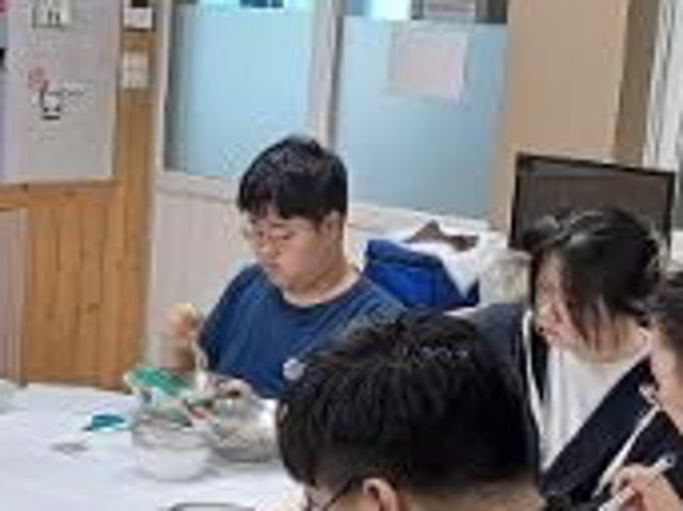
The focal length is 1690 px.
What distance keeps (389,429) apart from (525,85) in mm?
3436

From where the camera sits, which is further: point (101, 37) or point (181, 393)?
point (101, 37)

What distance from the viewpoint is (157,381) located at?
2968 mm

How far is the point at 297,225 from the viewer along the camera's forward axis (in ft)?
9.73

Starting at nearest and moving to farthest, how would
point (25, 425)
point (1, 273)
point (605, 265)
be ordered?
point (605, 265), point (25, 425), point (1, 273)

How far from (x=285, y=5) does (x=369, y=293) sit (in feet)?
8.16

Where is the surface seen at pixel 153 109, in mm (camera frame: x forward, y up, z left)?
(5676, 491, 633)

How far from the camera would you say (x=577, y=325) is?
246 centimetres

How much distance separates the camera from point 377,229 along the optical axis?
5.16 m

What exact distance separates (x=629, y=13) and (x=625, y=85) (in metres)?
0.19

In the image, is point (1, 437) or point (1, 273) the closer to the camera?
point (1, 437)

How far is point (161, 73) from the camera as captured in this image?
564cm

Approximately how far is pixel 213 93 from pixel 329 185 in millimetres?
2714

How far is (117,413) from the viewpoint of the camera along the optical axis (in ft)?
9.80

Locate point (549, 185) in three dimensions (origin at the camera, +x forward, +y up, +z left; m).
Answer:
(4.17, 0.17, -0.49)

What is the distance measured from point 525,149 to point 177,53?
5.10ft

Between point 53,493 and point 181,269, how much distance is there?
10.5ft

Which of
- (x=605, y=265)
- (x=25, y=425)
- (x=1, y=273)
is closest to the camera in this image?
(x=605, y=265)

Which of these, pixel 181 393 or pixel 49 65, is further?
pixel 49 65

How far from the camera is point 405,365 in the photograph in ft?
4.01

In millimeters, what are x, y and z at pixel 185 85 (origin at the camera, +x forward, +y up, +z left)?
(5677, 569, 525)

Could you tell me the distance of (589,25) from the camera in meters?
4.43

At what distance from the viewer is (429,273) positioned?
4.11 m
